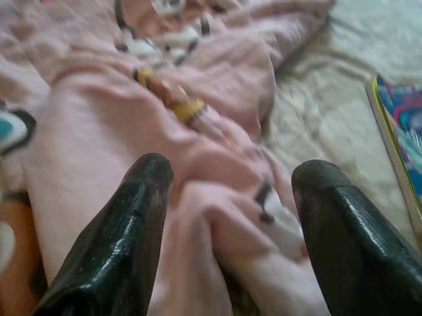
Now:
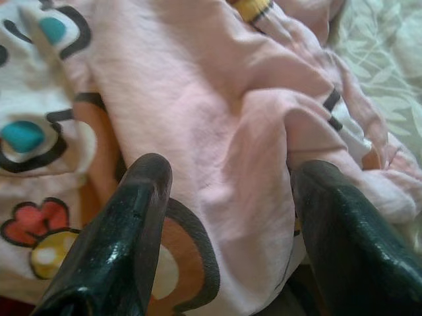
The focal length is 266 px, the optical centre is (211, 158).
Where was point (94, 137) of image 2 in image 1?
[13, 240]
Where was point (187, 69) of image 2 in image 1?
[124, 165]
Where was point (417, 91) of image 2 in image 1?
hidden
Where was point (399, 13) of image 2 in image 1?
[318, 112]
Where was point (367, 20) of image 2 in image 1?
[294, 118]
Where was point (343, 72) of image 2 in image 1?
[272, 164]
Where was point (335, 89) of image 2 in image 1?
[265, 180]
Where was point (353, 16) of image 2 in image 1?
[281, 115]
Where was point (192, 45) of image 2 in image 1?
[130, 143]
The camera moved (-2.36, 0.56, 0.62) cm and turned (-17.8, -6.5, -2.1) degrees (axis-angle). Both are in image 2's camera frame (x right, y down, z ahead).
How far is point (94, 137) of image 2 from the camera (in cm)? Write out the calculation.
Same point in image 1: (13, 240)
Lens distortion: small
Without the rotation = (13, 240) rotated by (17.8, 6.5, 2.1) degrees = (62, 146)
Disparity in x = 62 - 94 = -32 px
Pixels from centre = 62 - 211 = -149 px
Depth = (focal length * move right - pixels from centre * move ahead) / disparity = (266 * (-2.36) - (-149) * 0.62) / (-32) = (-627.76 - (-92.38)) / (-32) = -535.38 / (-32) = 16.7 cm
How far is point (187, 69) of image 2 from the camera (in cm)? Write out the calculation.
Same point in image 1: (124, 165)
Lens distortion: small
Without the rotation = (124, 165) rotated by (17.8, 6.5, 2.1) degrees = (155, 79)
Disparity in x = 155 - 187 = -32 px
Pixels from centre = 155 - 211 = -56 px
Depth = (focal length * move right - pixels from centre * move ahead) / disparity = (266 * (-2.36) - (-56) * 0.62) / (-32) = (-627.76 - (-34.72)) / (-32) = -593.04 / (-32) = 18.5 cm
